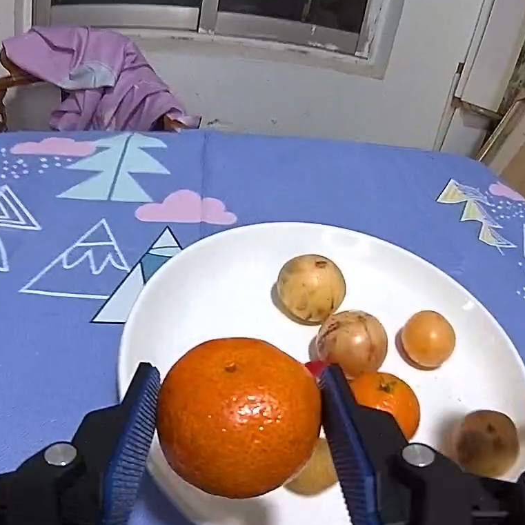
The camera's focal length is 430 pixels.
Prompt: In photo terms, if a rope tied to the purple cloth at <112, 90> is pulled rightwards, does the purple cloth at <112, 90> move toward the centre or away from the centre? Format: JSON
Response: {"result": "toward the centre"}

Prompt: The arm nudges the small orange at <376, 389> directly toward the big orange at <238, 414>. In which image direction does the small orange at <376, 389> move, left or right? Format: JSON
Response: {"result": "left"}

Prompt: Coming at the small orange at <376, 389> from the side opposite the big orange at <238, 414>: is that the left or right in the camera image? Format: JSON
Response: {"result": "right"}

